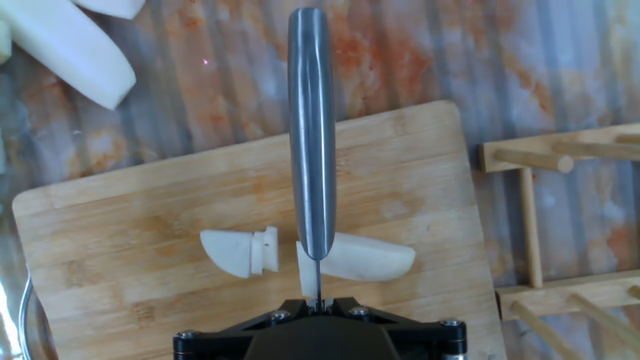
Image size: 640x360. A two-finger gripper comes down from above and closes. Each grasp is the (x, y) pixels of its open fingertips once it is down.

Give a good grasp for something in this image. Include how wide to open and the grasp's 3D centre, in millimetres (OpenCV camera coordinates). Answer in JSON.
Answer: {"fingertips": [[219, 276], [275, 218]], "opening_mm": 60, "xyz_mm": [-56, 44, 331]}

